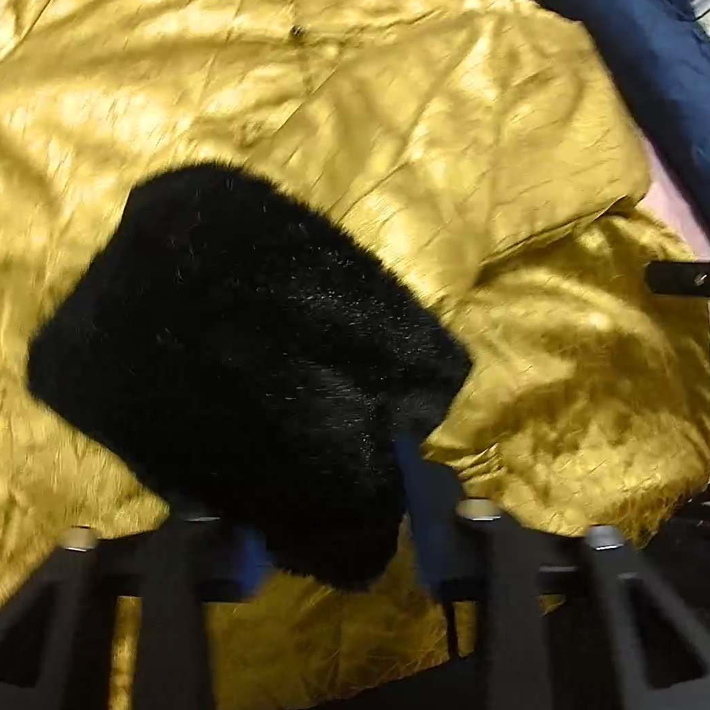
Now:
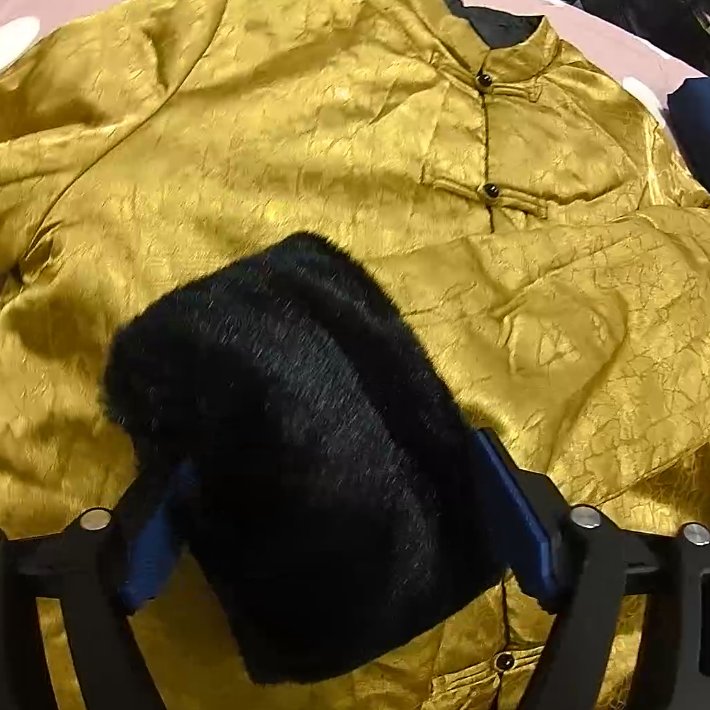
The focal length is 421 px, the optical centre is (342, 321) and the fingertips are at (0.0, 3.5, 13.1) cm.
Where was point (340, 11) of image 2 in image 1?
out of view
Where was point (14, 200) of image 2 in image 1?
out of view
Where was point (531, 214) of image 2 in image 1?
[344, 44]
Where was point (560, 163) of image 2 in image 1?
[369, 4]
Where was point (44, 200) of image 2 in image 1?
out of view
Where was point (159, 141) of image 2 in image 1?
[15, 63]
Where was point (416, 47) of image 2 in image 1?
out of view
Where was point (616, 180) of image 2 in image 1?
[432, 7]
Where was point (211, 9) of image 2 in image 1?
out of view
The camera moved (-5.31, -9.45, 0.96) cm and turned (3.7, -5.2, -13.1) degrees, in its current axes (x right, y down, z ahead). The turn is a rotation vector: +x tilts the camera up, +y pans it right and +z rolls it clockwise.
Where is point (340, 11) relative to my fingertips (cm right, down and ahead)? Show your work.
Same point in image 1: out of view, so can't triangulate
Depth by eye ≈ 21.5 cm
Right of the camera ≈ -0.1 cm
Down from the camera ≈ -19.8 cm
From the fingertips = (right, down, depth) − fingertips = (-0.1, -19.8, 21.5) − (0.0, 3.5, 13.1) = (-0.1, -23.3, 8.4) cm
Would the fingertips close on that exact spot? no
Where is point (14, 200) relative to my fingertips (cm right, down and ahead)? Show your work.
Same point in image 1: out of view, so can't triangulate
Depth by eye ≈ 13.5 cm
Right of the camera ≈ -14.2 cm
Down from the camera ≈ -5.3 cm
From the fingertips = (right, down, depth) − fingertips = (-14.2, -5.3, 13.5) − (0.0, 3.5, 13.1) = (-14.2, -8.8, 0.4) cm
Would the fingertips close on that exact spot? no
